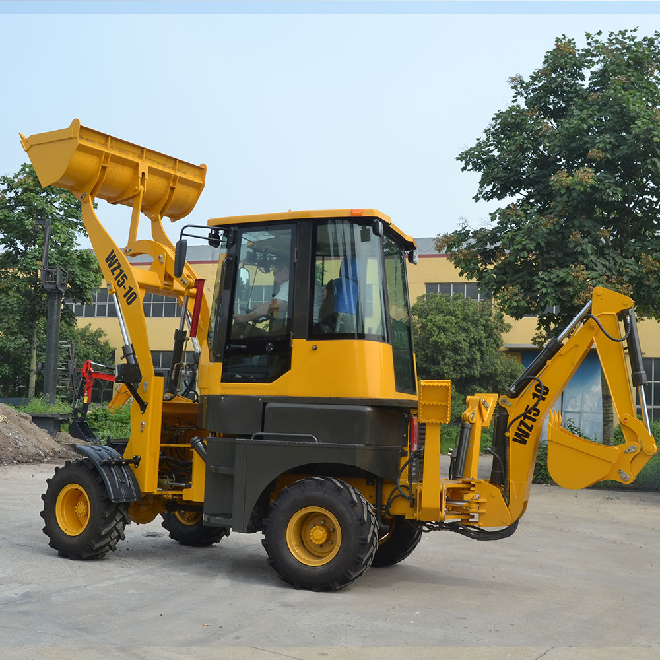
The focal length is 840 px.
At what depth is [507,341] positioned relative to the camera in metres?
37.2

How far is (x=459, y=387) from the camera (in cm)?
3419

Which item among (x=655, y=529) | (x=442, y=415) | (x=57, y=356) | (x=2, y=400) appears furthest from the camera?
(x=2, y=400)

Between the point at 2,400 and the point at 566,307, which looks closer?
the point at 566,307

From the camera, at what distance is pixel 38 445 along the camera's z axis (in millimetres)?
18562

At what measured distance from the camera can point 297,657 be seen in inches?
198

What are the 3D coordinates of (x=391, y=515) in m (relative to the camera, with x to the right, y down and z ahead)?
(0.54, 1.61, 7.31)

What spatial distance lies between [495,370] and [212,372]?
26823 millimetres

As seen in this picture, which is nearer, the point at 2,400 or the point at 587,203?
the point at 587,203

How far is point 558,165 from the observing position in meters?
17.6

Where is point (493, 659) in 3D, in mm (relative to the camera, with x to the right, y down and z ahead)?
(1000, 2014, 5141)

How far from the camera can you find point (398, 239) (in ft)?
26.7

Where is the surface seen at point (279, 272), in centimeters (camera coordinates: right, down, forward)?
(-45, -51, 755)

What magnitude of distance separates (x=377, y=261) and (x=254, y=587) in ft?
9.75

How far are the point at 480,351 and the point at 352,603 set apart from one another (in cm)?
2768

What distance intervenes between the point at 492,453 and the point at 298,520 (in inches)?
72.8

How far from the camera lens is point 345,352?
7121mm

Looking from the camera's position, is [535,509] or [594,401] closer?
[535,509]

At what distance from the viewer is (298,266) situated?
24.3ft

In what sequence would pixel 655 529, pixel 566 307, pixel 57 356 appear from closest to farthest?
pixel 655 529 → pixel 566 307 → pixel 57 356

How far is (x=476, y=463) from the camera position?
7.21m

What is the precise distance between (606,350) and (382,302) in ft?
6.55

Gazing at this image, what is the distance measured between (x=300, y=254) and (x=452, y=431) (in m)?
17.7
